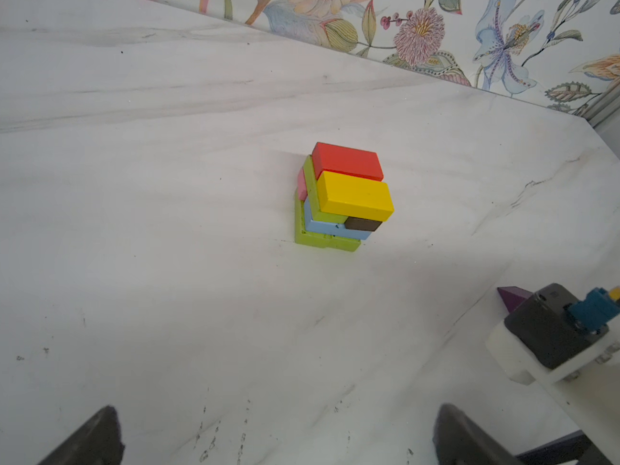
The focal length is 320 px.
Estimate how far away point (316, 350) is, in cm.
25.0
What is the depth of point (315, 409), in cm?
22.8
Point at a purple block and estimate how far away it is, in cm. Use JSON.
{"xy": [508, 290], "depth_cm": 33.2}
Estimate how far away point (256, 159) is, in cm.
34.0
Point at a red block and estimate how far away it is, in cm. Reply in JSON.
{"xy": [336, 159], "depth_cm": 28.0}
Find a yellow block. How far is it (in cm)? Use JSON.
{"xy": [358, 197], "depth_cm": 26.3}
